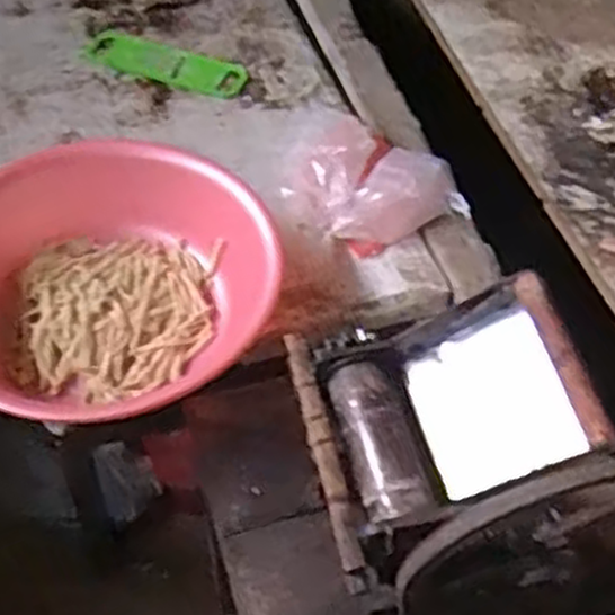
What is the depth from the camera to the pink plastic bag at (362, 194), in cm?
129.8
